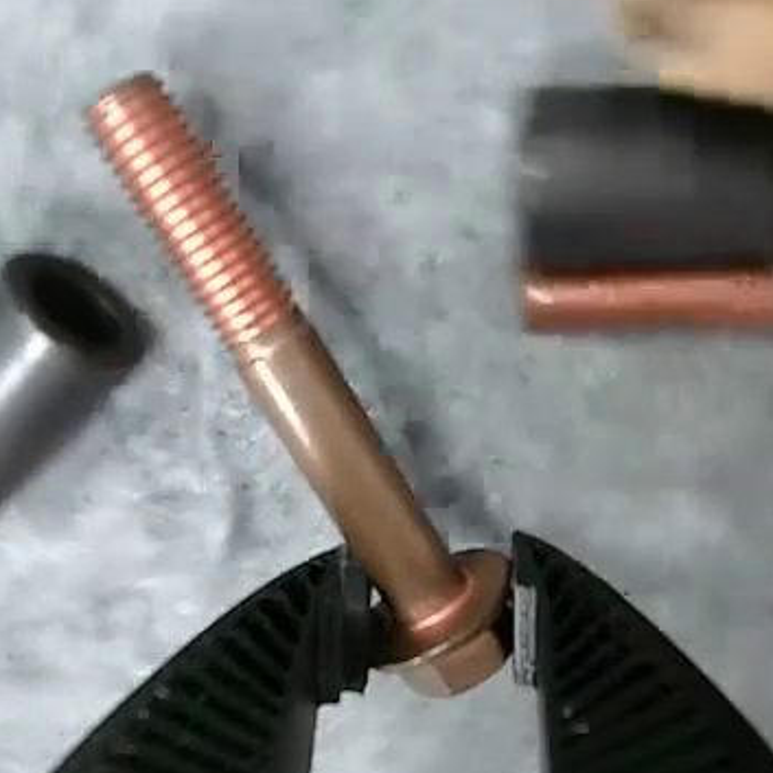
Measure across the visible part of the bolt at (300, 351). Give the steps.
True span: about 8.0 cm
Edge pixels: (141, 75), (487, 677)
Span in the image = sqrt((487 - 141)^2 + (677 - 75)^2) = 694 px
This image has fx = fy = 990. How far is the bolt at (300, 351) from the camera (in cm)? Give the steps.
Distance from the camera = focal length * true span / span in the image = 990 * 8.0 / 694 = 11.4 cm
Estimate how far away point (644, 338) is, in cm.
12.8
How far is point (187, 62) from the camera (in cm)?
11.0
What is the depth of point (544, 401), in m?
0.131
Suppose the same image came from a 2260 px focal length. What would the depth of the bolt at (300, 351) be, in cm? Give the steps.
Distance from the camera = focal length * true span / span in the image = 2260 * 8.0 / 694 = 26.1 cm
